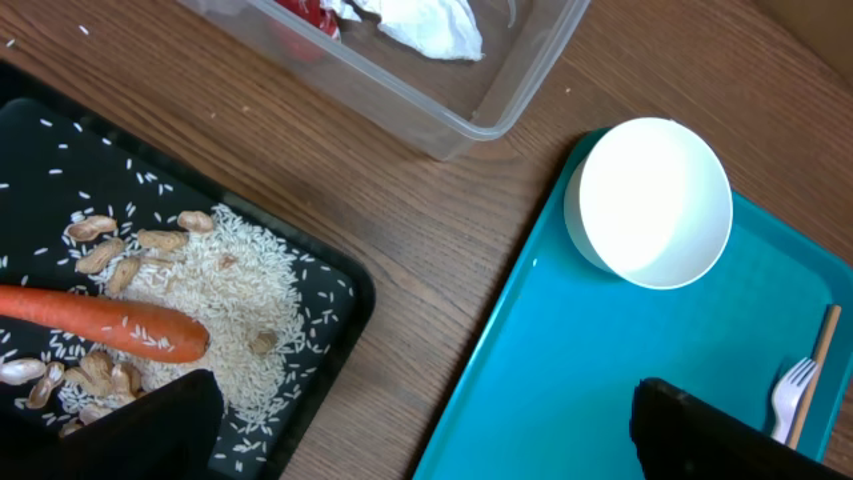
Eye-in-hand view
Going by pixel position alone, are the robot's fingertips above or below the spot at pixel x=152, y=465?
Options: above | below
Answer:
above
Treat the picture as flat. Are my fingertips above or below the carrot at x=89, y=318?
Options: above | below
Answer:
below
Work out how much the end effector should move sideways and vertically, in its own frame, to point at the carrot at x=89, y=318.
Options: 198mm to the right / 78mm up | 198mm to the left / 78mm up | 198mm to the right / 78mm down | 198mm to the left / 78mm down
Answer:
198mm to the left / 78mm down
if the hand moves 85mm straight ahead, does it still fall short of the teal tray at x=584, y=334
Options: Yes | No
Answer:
Yes
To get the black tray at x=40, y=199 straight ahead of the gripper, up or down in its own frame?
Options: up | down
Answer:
down
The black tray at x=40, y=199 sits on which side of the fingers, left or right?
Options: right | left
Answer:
left
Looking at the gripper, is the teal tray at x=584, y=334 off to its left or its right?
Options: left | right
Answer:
right
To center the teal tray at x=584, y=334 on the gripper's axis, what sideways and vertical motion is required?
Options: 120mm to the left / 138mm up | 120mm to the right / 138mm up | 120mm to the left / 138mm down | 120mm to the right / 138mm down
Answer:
120mm to the right / 138mm down
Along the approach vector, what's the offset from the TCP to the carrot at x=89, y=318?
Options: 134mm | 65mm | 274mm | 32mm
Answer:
134mm
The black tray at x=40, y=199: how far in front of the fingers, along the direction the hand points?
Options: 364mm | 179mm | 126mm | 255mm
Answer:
179mm
